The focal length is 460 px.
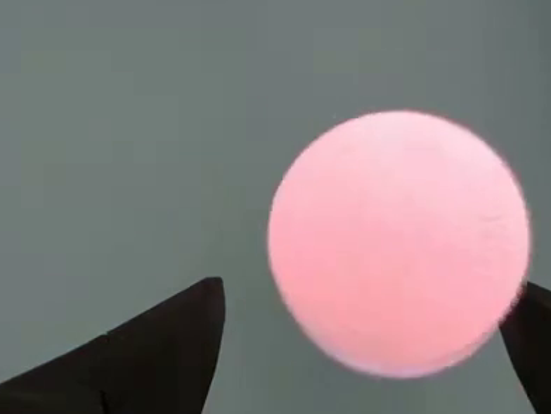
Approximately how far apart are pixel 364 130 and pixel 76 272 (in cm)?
18.1

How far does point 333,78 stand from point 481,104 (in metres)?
0.08

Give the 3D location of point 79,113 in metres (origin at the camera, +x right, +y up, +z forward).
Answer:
(-0.092, 0.044, 0.224)

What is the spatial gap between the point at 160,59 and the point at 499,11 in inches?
6.74

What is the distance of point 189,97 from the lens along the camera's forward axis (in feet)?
0.73

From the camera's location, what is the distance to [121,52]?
0.23m

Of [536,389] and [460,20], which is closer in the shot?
[536,389]

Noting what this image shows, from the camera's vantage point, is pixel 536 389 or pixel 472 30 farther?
pixel 472 30

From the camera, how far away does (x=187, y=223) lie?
21.9 centimetres

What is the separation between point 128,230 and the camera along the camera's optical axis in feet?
0.72

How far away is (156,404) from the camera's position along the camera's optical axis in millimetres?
73

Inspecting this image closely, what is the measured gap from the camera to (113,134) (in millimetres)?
223

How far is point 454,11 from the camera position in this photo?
224 mm

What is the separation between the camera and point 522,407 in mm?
210

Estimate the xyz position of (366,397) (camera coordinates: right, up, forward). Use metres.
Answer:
(0.044, -0.091, 0.212)

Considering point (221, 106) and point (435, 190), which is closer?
point (435, 190)

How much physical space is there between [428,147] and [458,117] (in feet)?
0.53
